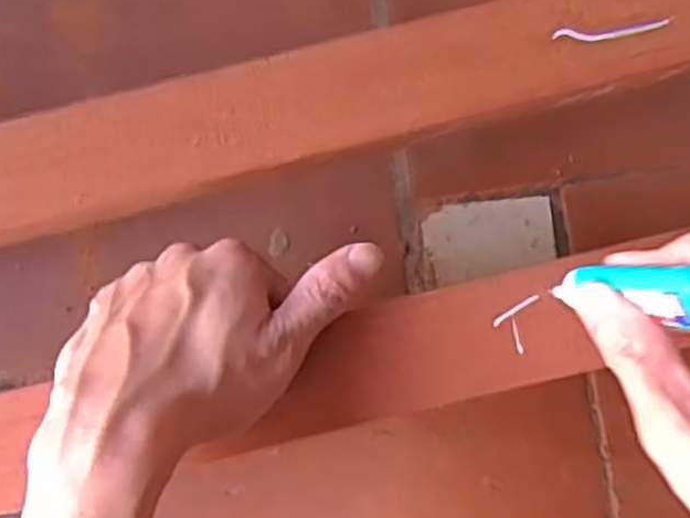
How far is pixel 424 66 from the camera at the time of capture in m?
0.379

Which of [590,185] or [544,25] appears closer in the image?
[544,25]

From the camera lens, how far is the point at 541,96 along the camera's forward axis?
38.5cm

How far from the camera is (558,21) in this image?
0.384 metres

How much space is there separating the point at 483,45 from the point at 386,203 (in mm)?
124

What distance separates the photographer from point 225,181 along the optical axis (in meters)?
0.382

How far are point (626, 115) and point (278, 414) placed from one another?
0.261 m

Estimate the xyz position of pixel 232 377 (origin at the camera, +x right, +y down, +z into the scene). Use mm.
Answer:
(-44, 45, 334)

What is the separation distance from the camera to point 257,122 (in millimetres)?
378

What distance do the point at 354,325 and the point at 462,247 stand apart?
0.133 meters

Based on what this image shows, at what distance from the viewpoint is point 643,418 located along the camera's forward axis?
302 mm

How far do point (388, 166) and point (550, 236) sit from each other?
0.326ft

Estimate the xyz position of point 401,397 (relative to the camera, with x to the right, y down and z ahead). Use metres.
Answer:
(0.024, 0.059, 0.375)

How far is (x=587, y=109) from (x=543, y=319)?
15.7 centimetres

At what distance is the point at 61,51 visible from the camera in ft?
1.549

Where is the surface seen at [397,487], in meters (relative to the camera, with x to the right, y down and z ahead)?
(0.028, 0.120, 0.463)

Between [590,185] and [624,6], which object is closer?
[624,6]

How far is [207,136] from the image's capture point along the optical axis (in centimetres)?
37.8

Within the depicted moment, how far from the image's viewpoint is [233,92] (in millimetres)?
380

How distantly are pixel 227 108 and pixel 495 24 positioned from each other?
5.06 inches
